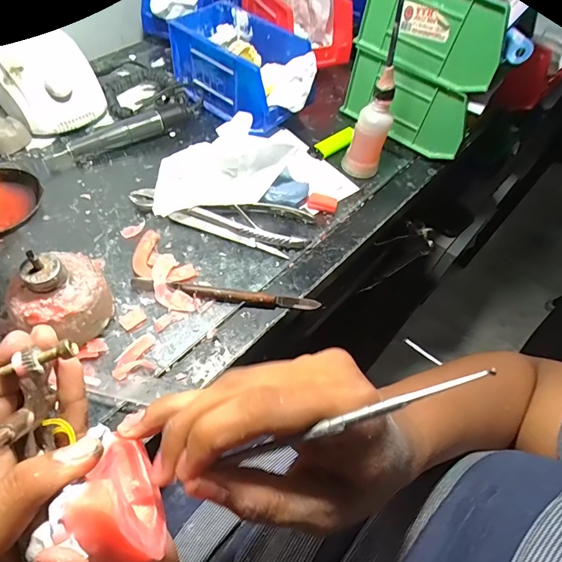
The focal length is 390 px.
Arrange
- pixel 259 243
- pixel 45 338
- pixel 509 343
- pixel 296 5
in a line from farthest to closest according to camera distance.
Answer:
pixel 509 343 > pixel 296 5 > pixel 259 243 > pixel 45 338

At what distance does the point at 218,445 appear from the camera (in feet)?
0.50

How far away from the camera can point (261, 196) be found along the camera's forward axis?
425 mm

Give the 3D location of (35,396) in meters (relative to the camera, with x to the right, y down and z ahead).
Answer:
(-0.101, 0.048, 0.152)

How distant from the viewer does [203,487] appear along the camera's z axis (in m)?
0.16

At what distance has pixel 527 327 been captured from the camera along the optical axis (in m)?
1.26

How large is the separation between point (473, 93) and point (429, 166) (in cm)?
8.7

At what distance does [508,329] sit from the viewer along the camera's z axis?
1.27m

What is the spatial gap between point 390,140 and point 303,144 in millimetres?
122

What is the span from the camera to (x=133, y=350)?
0.32 m

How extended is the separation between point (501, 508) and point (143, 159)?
18.14 inches

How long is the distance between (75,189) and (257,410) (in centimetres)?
37.4

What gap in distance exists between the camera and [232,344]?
1.112 ft

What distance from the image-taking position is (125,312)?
0.34 m

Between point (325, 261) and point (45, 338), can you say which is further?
point (325, 261)

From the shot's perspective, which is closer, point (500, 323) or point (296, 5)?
point (296, 5)

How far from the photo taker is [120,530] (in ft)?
0.43

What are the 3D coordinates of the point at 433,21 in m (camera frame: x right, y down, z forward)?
(0.156, -0.267, 0.424)

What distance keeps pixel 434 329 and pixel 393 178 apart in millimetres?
939

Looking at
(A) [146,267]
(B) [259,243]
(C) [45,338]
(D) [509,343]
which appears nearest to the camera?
(C) [45,338]

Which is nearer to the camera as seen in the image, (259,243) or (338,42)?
(259,243)

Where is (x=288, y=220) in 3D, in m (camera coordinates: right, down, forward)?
(0.007, -0.066, 0.431)

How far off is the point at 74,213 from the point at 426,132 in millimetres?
418
